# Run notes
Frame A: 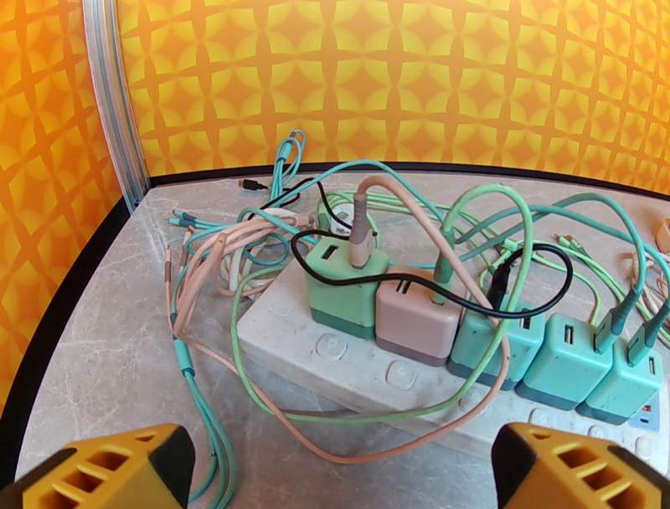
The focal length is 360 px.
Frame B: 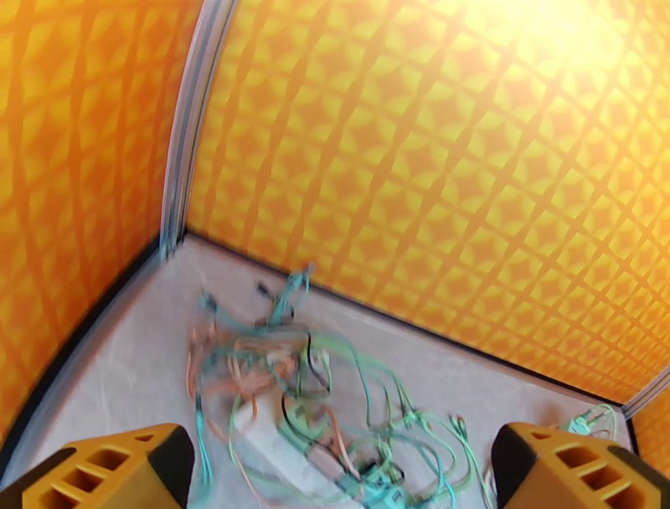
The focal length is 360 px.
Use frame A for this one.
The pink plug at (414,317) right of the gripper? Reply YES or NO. YES
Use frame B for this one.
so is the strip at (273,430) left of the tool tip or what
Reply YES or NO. YES
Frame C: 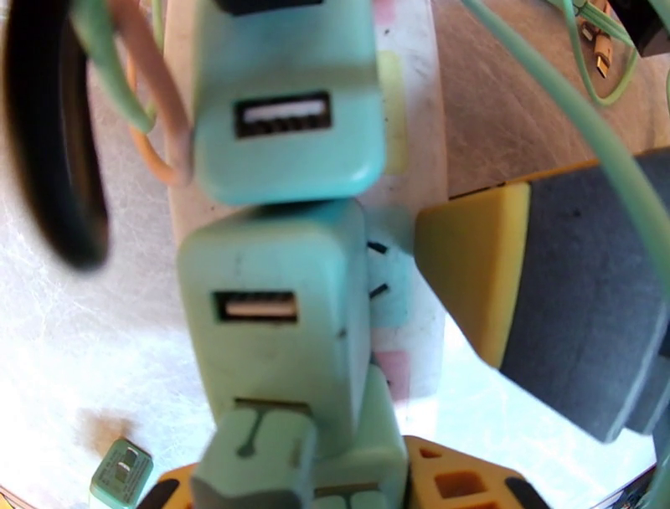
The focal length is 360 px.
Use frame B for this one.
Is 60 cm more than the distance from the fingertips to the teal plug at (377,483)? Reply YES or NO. YES
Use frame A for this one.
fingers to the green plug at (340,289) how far That's about 9.0 cm.
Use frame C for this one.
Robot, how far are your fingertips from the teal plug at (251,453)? 5.3 cm, roughly.
